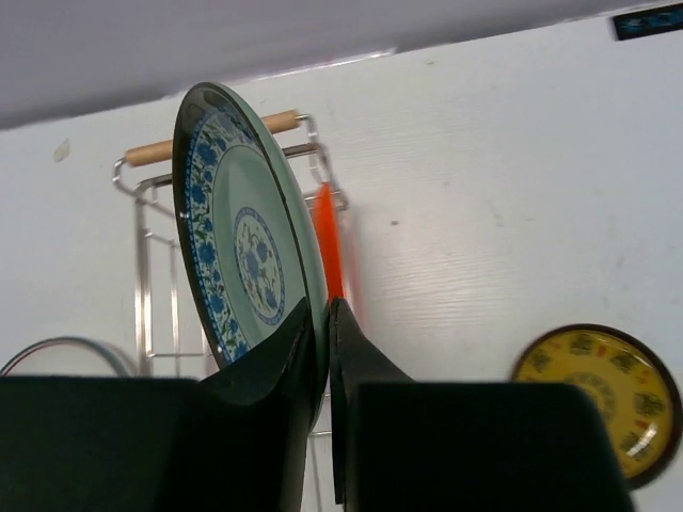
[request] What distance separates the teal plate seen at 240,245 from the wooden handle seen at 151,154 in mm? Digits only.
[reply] 164
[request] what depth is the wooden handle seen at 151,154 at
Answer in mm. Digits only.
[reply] 325
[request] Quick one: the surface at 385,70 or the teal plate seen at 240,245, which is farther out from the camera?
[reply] surface at 385,70
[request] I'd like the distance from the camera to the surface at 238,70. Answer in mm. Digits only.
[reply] 540
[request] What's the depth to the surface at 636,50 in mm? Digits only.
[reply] 466
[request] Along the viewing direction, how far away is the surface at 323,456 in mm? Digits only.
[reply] 426
